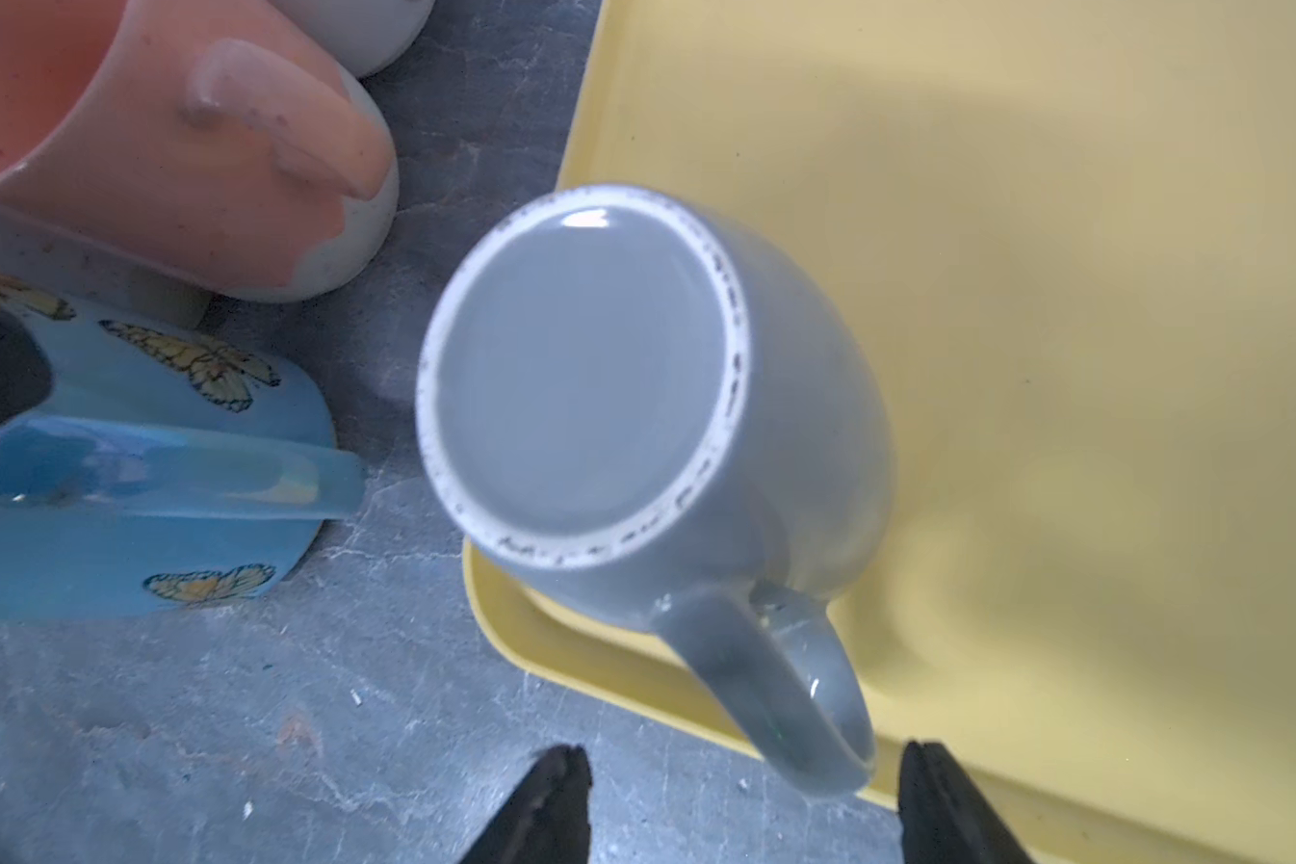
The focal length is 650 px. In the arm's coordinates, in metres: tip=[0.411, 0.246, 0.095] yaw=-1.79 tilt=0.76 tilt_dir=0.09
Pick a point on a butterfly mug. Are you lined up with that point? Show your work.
Butterfly mug: at (157, 493)
Where the gripper would land if it went straight down: (742, 770)
Error right in the picture ≈ -0.131 m
Error up in the picture ≈ 0.044 m
Picture right, in the arm's axes = (cos(yaw), sin(yaw)) = (cos(-1.79), sin(-1.79)) = (-0.217, -0.976)
Picture up, in the arm's axes = (-sin(yaw), cos(yaw)) = (0.976, -0.217)
Move = error right × picture right + error up × picture up = -0.131 × (-0.217, -0.976) + 0.044 × (0.976, -0.217) = (0.071, 0.118) m
Goal = tip + move = (0.411, 0.246) + (0.071, 0.118) = (0.482, 0.364) m
Length of the move = √(0.071² + 0.118²) = 0.138 m
Lined up (within 0.02 m)? 0.138 ≥ 0.02, so no
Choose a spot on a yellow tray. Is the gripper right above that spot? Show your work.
Yellow tray: at (1203, 136)
Where the gripper would land if it went straight down: (742, 770)
Error right in the picture ≈ 0.106 m
Error up in the picture ≈ 0.129 m
Picture right, in the arm's axes = (cos(yaw), sin(yaw)) = (cos(-1.79), sin(-1.79)) = (-0.217, -0.976)
Picture up, in the arm's axes = (-sin(yaw), cos(yaw)) = (0.976, -0.217)
Move = error right × picture right + error up × picture up = 0.106 × (-0.217, -0.976) + 0.129 × (0.976, -0.217) = (0.103, -0.131) m
Goal = tip + move = (0.411, 0.246) + (0.103, -0.131) = (0.514, 0.115) m
Length of the move = √(0.103² + (-0.131)²) = 0.167 m
Lined up (within 0.02 m)? 0.167 ≥ 0.02, so no
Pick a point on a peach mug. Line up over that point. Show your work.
Peach mug: at (118, 95)
Where the gripper would land if it went straight down: (742, 770)
Error right in the picture ≈ -0.152 m
Error up in the picture ≈ 0.134 m
Picture right, in the arm's axes = (cos(yaw), sin(yaw)) = (cos(-1.79), sin(-1.79)) = (-0.217, -0.976)
Picture up, in the arm's axes = (-sin(yaw), cos(yaw)) = (0.976, -0.217)
Move = error right × picture right + error up × picture up = -0.152 × (-0.217, -0.976) + 0.134 × (0.976, -0.217) = (0.164, 0.119) m
Goal = tip + move = (0.411, 0.246) + (0.164, 0.119) = (0.575, 0.365) m
Length of the move = √(0.164² + 0.119²) = 0.203 m
Lined up to begin with (within 0.02 m)? 0.203 ≥ 0.02, so no
